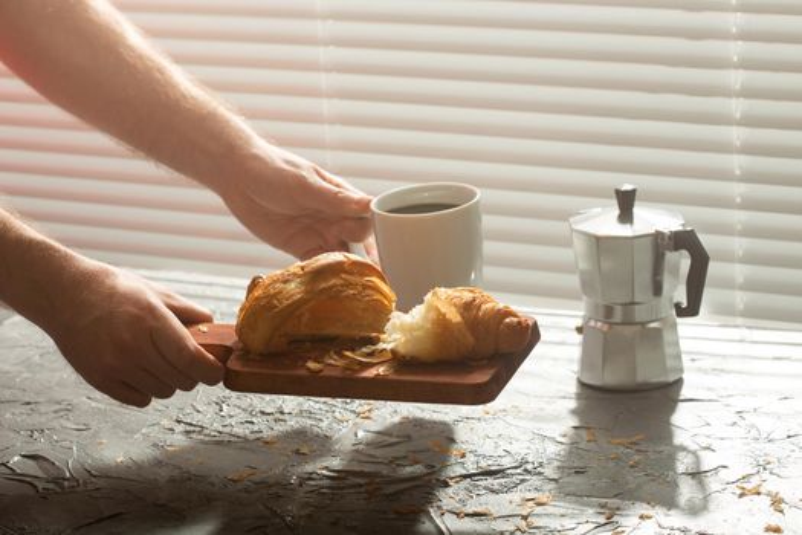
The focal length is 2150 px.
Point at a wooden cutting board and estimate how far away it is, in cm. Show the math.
Position in the image: (361, 379)
Endpoints: (196, 340), (504, 382)
Apparent size = sqrt((504 - 196)^2 + (382 - 340)^2) = 311 px
Physical size ≈ 22.6 cm
Depth = focal length * physical size / apparent size = 2150 * 22.6 / 311 = 156.2 cm
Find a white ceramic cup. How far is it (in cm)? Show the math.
Position in the image: (428, 239)
Endpoints: (404, 311), (448, 182)
Apparent size = sqrt((448 - 404)^2 + (311 - 182)^2) = 136 px
Physical size ≈ 10.8 cm
Depth = focal length * physical size / apparent size = 2150 * 10.8 / 136 = 170.7 cm
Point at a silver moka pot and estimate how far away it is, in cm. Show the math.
Position in the image: (634, 292)
Endpoints: (631, 389), (636, 188)
Apparent size = sqrt((636 - 631)^2 + (389 - 188)^2) = 201 px
Physical size ≈ 15.6 cm
Depth = focal length * physical size / apparent size = 2150 * 15.6 / 201 = 166.9 cm
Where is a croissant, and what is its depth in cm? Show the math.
Position in the image: (315, 304)
Endpoints: (237, 321), (391, 291)
Apparent size = sqrt((391 - 237)^2 + (321 - 291)^2) = 157 px
Physical size ≈ 11.9 cm
Depth = focal length * physical size / apparent size = 2150 * 11.9 / 157 = 163.0 cm
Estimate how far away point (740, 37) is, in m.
2.19
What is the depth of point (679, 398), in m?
1.67
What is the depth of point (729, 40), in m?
2.21
